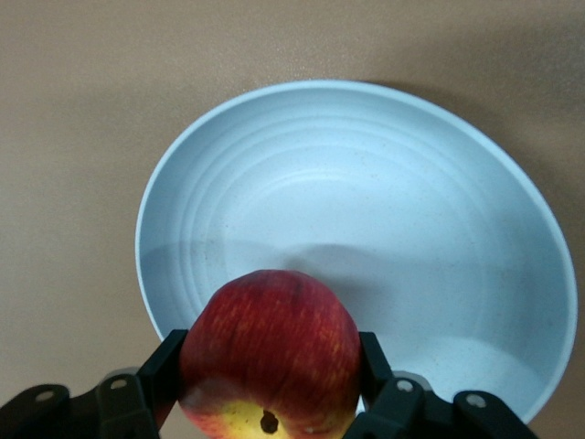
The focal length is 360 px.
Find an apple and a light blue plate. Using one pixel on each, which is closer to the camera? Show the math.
Apple: pixel (271, 354), depth ≈ 11.3 cm
Light blue plate: pixel (354, 185), depth ≈ 15.9 cm
Comparison: 11.3 < 15.9
Closer to the camera: apple
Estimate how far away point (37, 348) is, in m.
0.300
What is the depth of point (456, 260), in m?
0.154
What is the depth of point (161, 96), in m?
0.179
